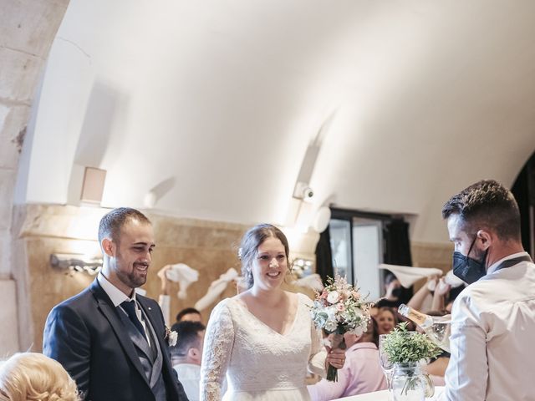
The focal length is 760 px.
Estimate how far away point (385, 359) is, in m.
3.184
